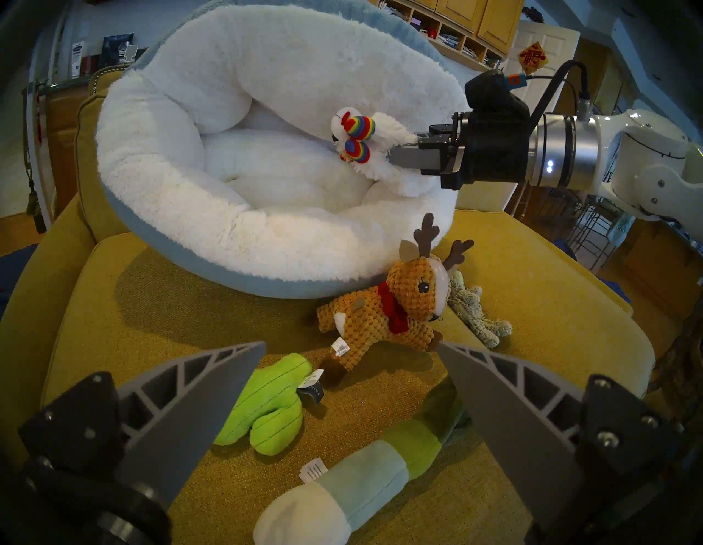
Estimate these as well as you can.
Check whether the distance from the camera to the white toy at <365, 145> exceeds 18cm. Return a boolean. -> true
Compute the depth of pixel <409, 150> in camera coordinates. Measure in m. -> The distance from the camera to pixel <409, 150> is 0.292m.
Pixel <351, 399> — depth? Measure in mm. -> The depth of pixel <351, 399> is 256mm.
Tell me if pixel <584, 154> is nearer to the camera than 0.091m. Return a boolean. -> false
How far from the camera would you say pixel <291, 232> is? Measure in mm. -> Relative to the camera, pixel <291, 232> sits at a depth of 268mm.
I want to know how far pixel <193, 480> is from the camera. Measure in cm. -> The camera is separated from pixel <193, 480> by 17.2cm.
